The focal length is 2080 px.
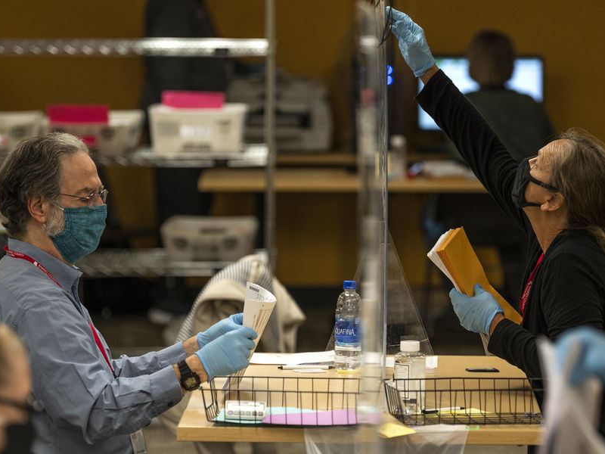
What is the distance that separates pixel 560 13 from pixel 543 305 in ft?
27.2

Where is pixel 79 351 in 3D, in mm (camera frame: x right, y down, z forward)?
(-439, 246, 4120)

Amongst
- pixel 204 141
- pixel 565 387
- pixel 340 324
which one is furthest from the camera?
pixel 204 141

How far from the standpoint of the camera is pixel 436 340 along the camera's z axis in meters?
11.2

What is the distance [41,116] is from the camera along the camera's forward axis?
1000cm

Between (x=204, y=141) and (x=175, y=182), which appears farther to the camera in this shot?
(x=175, y=182)

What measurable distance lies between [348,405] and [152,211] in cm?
816

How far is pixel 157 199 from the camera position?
12.1 meters

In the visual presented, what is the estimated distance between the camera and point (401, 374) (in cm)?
481

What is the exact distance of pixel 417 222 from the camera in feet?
41.8

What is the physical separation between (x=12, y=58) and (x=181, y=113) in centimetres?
319

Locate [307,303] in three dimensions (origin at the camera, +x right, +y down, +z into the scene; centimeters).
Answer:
(3, 47, 1296)

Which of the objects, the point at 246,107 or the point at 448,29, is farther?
the point at 448,29

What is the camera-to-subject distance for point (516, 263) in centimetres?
1179

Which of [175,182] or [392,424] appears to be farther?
[175,182]

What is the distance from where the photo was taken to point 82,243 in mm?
4582

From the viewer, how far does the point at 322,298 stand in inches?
512

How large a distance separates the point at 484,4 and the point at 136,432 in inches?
324

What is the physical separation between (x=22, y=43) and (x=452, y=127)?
4.32m

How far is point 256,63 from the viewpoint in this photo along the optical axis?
41.6ft

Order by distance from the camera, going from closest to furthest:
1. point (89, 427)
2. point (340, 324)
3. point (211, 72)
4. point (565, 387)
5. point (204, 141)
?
point (565, 387) < point (89, 427) < point (340, 324) < point (204, 141) < point (211, 72)

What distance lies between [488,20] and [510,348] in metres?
8.36

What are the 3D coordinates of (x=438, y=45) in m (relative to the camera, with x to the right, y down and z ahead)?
(0.83, -1.11, 12.72)
